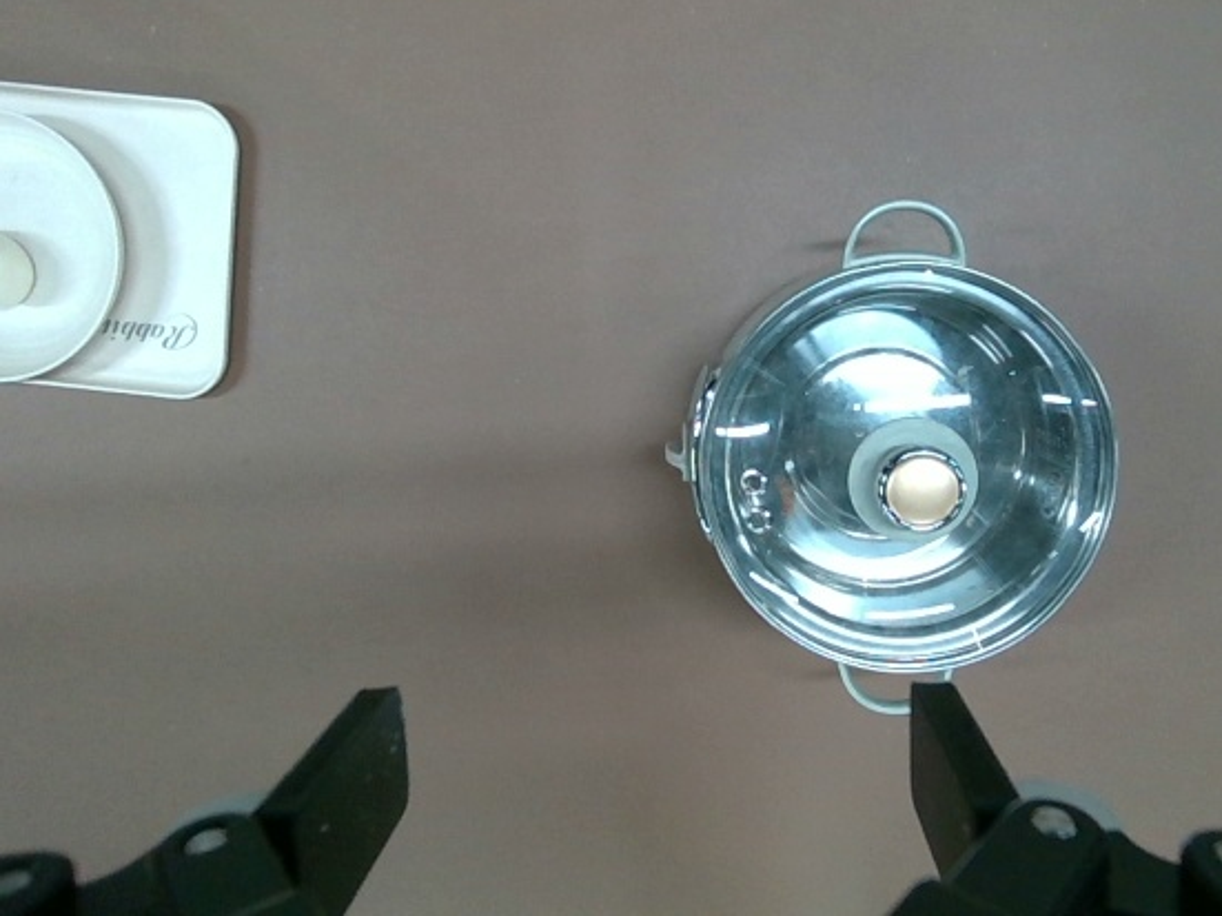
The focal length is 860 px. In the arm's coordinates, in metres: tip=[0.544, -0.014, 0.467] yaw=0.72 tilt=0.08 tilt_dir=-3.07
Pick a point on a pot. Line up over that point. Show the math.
Pot: pixel (894, 455)
Spot straight below the gripper: (732, 446)
Offset right in the image ≈ 0.089 m
Offset up in the image ≈ 0.003 m
Image right, in the arm's axes = (cos(yaw), sin(yaw)) = (cos(0.72), sin(0.72)) = (0.752, 0.659)
Image up, in the arm's axes = (-sin(yaw), cos(yaw)) = (-0.659, 0.752)
Move = offset right × image right + offset up × image up = 0.089 × (0.752, 0.659) + 0.003 × (-0.659, 0.752) = (0.065, 0.061) m
Goal = tip + move = (0.544, -0.014) + (0.065, 0.061) = (0.609, 0.047) m
Distance to move = √(0.065² + 0.061²) = 0.089 m
Lined up before moving (within 0.02 m)? 0.089 ≥ 0.02, so no
